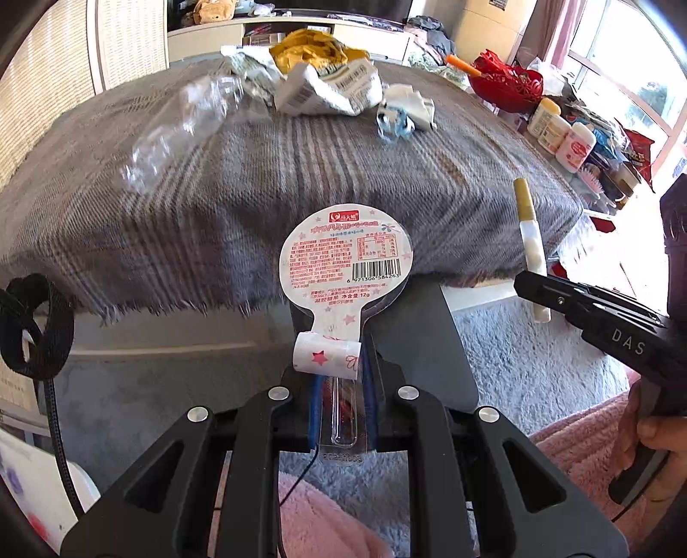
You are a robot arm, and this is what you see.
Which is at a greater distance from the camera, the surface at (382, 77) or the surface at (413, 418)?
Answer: Comparing the surface at (413, 418) and the surface at (382, 77), the more distant object is the surface at (382, 77).
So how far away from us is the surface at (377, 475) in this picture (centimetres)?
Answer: The surface at (377, 475) has a depth from the camera of 37.9 cm.
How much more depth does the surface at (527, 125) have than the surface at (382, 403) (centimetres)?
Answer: How much farther the surface at (527, 125) is than the surface at (382, 403) from the camera: 38.2 cm.
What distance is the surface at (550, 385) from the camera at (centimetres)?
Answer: The camera depth at the surface at (550, 385) is 51.4 cm.
